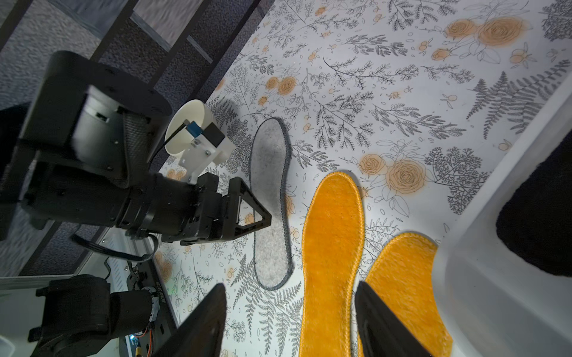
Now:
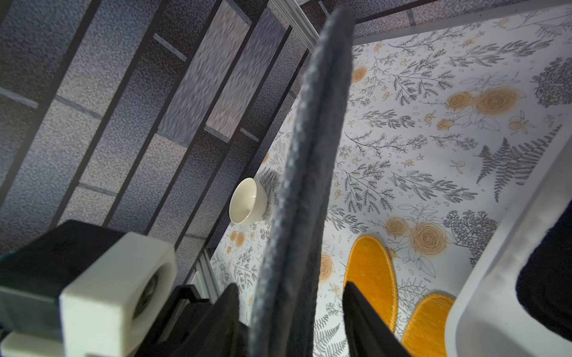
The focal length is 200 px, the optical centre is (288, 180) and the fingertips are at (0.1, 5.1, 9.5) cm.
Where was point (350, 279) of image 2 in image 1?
[313, 221]
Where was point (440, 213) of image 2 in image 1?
[423, 150]
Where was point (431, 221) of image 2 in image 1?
[411, 158]
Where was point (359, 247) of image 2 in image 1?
[327, 185]
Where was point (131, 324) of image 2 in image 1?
out of view
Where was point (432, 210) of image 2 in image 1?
[414, 147]
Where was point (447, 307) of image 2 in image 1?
[420, 246]
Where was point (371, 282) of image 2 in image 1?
[336, 223]
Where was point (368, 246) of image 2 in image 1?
[337, 184]
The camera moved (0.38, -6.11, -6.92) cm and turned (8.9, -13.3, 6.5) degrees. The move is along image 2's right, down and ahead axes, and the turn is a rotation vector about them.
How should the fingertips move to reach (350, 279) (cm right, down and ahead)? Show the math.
Same point in image 1: (313, 221)
Lens distortion: small, but non-square pixels can throw off triangulation
Depth ≈ 31.0 cm
Right of the camera ≈ 9.6 cm
Down from the camera ≈ 14.4 cm
Offset = (right, down, depth) - fingertips = (9.6, 14.4, 31.0) - (0.1, 5.1, 9.5) = (9.5, 9.3, 21.5) cm
Between the fingers? no
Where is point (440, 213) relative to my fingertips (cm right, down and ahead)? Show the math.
Same point in image 1: (423, 150)
Lens distortion: small
With the camera's turn undone = (423, 150) rotated by (-8.9, 13.3, -6.5) degrees = (497, 157)
Parallax in x = 497 - 440 = 57 px
Pixels from centre = 497 - 288 = 209 px
Depth = (focal length × move right - pixels from centre × move ahead) / parallax = (200 × 0.38 - 209 × (-6.92)) / 57 = (76 - (-1446.28)) / 57 = 1522.28 / 57 = 26.7 cm
Right of the camera ≈ 20.3 cm
Down from the camera ≈ 4.2 cm
Offset = (right, down, depth) - fingertips = (20.3, 4.2, 26.7) - (0.1, 5.1, 9.5) = (20.2, -0.9, 17.2) cm
Between the fingers? no
